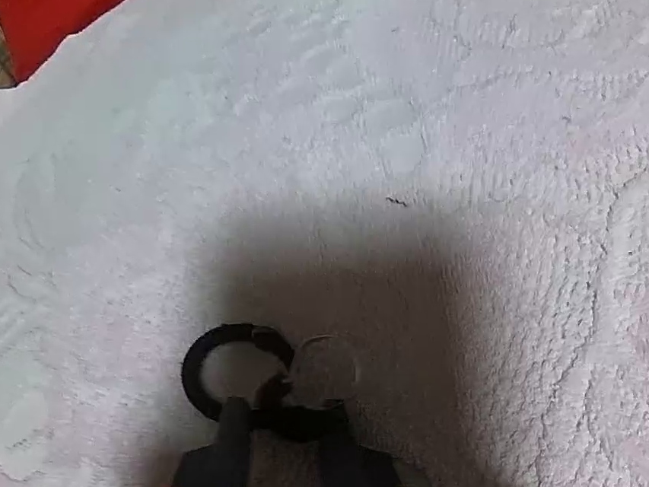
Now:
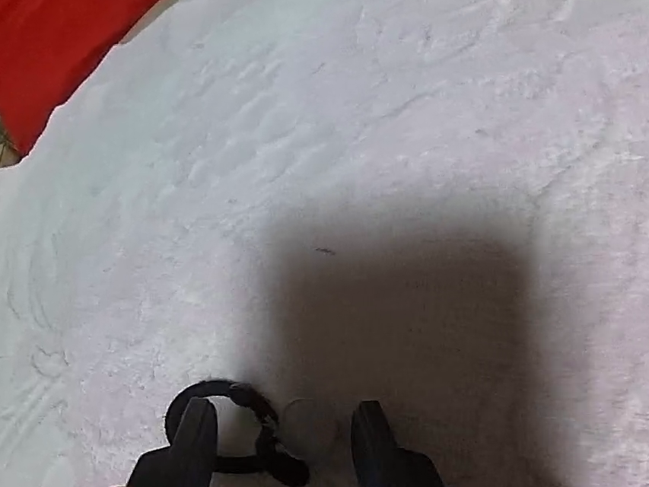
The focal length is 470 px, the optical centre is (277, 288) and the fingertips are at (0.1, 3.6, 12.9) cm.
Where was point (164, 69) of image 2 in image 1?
[209, 9]
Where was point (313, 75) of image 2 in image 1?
[388, 37]
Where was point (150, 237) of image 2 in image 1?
[179, 164]
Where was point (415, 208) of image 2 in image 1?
[498, 175]
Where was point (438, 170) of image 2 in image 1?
[524, 145]
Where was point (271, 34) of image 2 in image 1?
out of view
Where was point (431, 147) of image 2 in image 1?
[517, 123]
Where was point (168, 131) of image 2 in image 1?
[211, 65]
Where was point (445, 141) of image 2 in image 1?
[531, 121]
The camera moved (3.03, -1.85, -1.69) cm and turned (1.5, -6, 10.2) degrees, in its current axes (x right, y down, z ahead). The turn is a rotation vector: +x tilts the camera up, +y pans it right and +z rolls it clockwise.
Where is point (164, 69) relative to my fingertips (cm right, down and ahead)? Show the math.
Same point in image 1: (209, 9)
Lens distortion: too large to triangulate
Depth ≈ 30.0 cm
Right of the camera ≈ -8.0 cm
Down from the camera ≈ -15.6 cm
Offset = (right, down, depth) − fingertips = (-8.0, -15.6, 30.0) − (0.1, 3.6, 12.9) = (-8.1, -19.2, 17.1) cm
Between the fingers? no
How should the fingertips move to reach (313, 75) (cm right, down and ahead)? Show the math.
Same point in image 1: (388, 37)
Lens distortion: significant, but it mostly cancels in the depth
With the camera's turn undone = (388, 37) rotated by (-1.5, 6, -10.2) degrees = (393, 26)
Parallax in x = 393 − 313 = 80 px
Pixels from centre = 393 − 277 = 116 px
Depth = (focal length × move right − pixels from centre × move ahead) ÷ parallax = (470 × 3.03 − 116 × (-1.69)) ÷ 80 = (1424.1 − (-196.04)) ÷ 80 = 1620.14 ÷ 80 = 20.3 cm
Right of the camera ≈ 1.7 cm
Down from the camera ≈ -9.9 cm
Offset = (right, down, depth) − fingertips = (1.7, -9.9, 20.3) − (0.1, 3.6, 12.9) = (1.6, -13.5, 7.4) cm
Between the fingers? no
